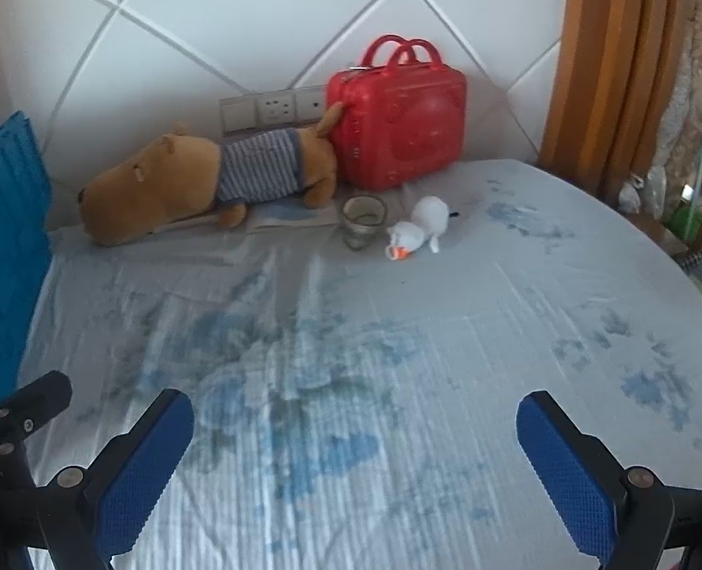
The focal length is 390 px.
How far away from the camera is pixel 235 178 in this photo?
2.126ft

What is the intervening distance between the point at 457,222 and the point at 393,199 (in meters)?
0.138

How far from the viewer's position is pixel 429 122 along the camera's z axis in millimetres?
708

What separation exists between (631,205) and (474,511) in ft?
3.969

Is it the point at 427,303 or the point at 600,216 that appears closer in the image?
the point at 427,303

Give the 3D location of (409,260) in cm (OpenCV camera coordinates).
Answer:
(9.4, -3.8, 62.0)

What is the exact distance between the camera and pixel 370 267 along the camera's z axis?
0.609 metres

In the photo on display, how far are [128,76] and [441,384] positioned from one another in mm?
812

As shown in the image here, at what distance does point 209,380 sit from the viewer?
18.04 inches

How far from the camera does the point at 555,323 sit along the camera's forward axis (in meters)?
0.517

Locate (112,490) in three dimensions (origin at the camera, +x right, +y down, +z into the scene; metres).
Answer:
(-0.051, 0.044, 0.064)

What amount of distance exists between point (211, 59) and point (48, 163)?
45.4 cm

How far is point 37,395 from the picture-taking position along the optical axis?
12.0cm

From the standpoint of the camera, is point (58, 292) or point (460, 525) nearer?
point (460, 525)

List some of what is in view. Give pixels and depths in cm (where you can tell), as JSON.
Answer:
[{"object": "striped shirt", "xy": [262, 167], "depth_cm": 65.4}, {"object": "glass cup", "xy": [362, 219]}, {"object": "red toy suitcase", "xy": [395, 131], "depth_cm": 67.2}, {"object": "small white plush duck", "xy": [422, 225], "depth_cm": 63.4}]

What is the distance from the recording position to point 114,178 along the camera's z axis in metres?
0.586

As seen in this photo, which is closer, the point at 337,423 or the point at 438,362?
the point at 337,423

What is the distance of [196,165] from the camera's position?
611 millimetres
